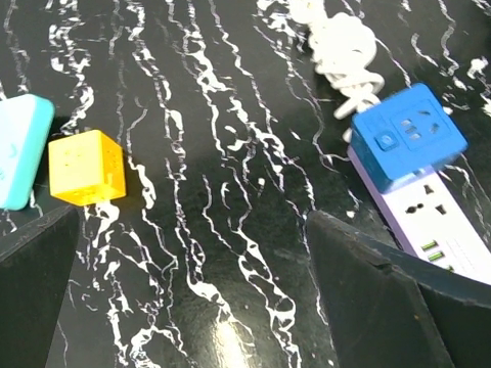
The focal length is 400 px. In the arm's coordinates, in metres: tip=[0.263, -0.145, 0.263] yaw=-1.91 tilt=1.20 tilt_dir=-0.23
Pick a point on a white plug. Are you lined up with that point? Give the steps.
White plug: pixel (432, 228)
Spot straight below the gripper: (263, 271)
Error right in the picture ≈ 0.144 m
Error up in the picture ≈ 0.032 m
Picture right, in the arm's axes = (cos(yaw), sin(yaw)) = (cos(-1.91), sin(-1.91)) = (-0.333, -0.943)
Picture up, in the arm's axes = (-sin(yaw), cos(yaw)) = (0.943, -0.333)
Move = error right × picture right + error up × picture up = 0.144 × (-0.333, -0.943) + 0.032 × (0.943, -0.333) = (-0.018, -0.146) m
Goal = tip + move = (0.263, -0.145) + (-0.018, -0.146) = (0.245, -0.291) m
Distance to move = √((-0.018)² + (-0.146)²) = 0.147 m
Lined up (within 0.02 m)? 0.147 ≥ 0.02, so no
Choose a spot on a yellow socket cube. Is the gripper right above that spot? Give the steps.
Yellow socket cube: pixel (86, 161)
Spot straight below the gripper: (263, 271)
Error right in the picture ≈ -0.165 m
Error up in the picture ≈ 0.105 m
Picture right, in the arm's axes = (cos(yaw), sin(yaw)) = (cos(-1.91), sin(-1.91)) = (-0.333, -0.943)
Picture up, in the arm's axes = (-sin(yaw), cos(yaw)) = (0.943, -0.333)
Move = error right × picture right + error up × picture up = -0.165 × (-0.333, -0.943) + 0.105 × (0.943, -0.333) = (0.154, 0.121) m
Goal = tip + move = (0.263, -0.145) + (0.154, 0.121) = (0.417, -0.024) m
Distance to move = √(0.154² + 0.121²) = 0.196 m
Lined up (within 0.02 m)? 0.196 ≥ 0.02, so no
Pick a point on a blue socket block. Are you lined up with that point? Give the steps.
Blue socket block: pixel (404, 138)
Spot straight below the gripper: (263, 271)
Error right in the picture ≈ 0.117 m
Error up in the picture ≈ 0.088 m
Picture right, in the arm's axes = (cos(yaw), sin(yaw)) = (cos(-1.91), sin(-1.91)) = (-0.333, -0.943)
Picture up, in the arm's axes = (-sin(yaw), cos(yaw)) = (0.943, -0.333)
Move = error right × picture right + error up × picture up = 0.117 × (-0.333, -0.943) + 0.088 × (0.943, -0.333) = (0.044, -0.140) m
Goal = tip + move = (0.263, -0.145) + (0.044, -0.140) = (0.307, -0.285) m
Distance to move = √(0.044² + (-0.140)²) = 0.147 m
Lined up (within 0.02 m)? 0.147 ≥ 0.02, so no
